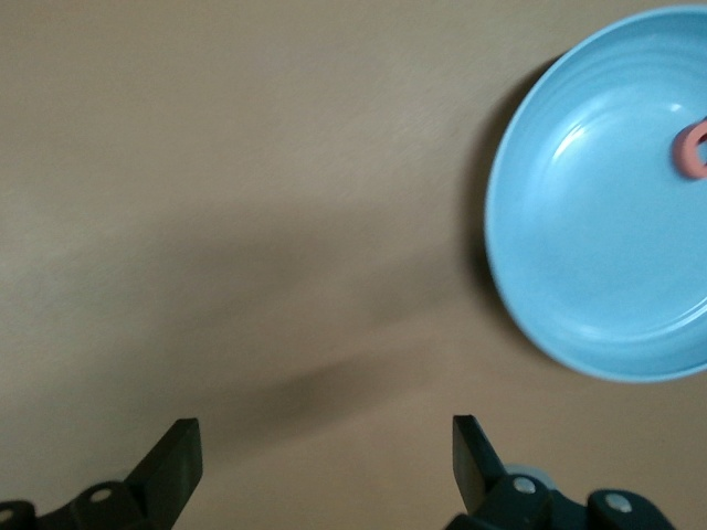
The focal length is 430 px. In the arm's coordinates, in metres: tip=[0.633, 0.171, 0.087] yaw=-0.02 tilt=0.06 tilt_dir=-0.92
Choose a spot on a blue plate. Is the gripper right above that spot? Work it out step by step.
Blue plate: at (598, 223)
Going straight down, the gripper lands at: (330, 342)
Gap right in the image: about 0.158 m
Gap up in the image: about 0.069 m
Image right, in the arm's axes = (cos(yaw), sin(yaw)) = (cos(-0.02), sin(-0.02)) = (1.000, -0.020)
Image up, in the arm's axes = (-sin(yaw), cos(yaw)) = (0.020, 1.000)
Move = gap right * image right + gap up * image up = 0.158 * (1.000, -0.020) + 0.069 * (0.020, 1.000) = (0.159, 0.066) m
Target = tip + move = (0.633, 0.171) + (0.159, 0.066) = (0.792, 0.237) m
Distance to move = sqrt(0.159^2 + 0.066^2) = 0.172 m
Lined up (within 0.02 m)? 0.172 >= 0.02, so no
